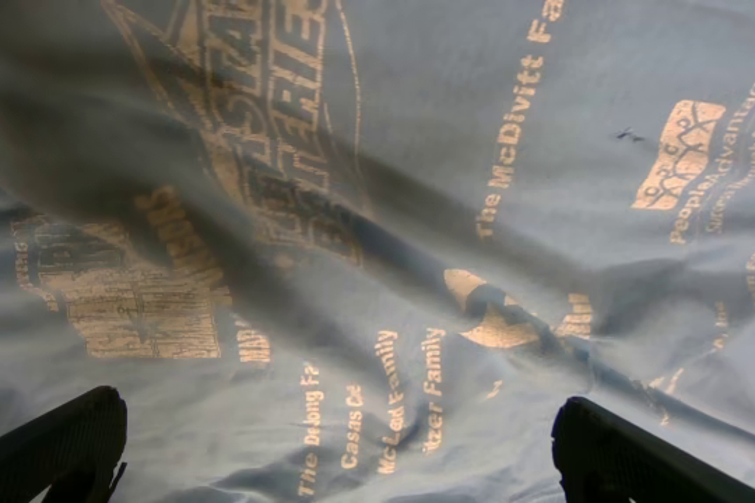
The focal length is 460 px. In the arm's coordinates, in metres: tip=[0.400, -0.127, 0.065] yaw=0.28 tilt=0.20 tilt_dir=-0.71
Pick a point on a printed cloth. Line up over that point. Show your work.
Printed cloth: at (355, 239)
Going straight down, the gripper lands at: (317, 232)
Offset right in the picture ≈ 0.012 m
Offset up in the picture ≈ -0.004 m
Picture right, in the arm's axes = (cos(yaw), sin(yaw)) = (cos(0.28), sin(0.28)) = (0.961, 0.276)
Picture up, in the arm's axes = (-sin(yaw), cos(yaw)) = (-0.276, 0.961)
Move = offset right × picture right + offset up × picture up = 0.012 × (0.961, 0.276) + (-0.004) × (-0.276, 0.961) = (0.013, -0.001) m
New position = tip + move = (0.400, -0.127) + (0.013, -0.001) = (0.413, -0.128) m
Distance to move = √(0.013² + (-0.001)²) = 0.013 m
Lined up before moving (within 0.02 m)? 0.013 < 0.02, so yes
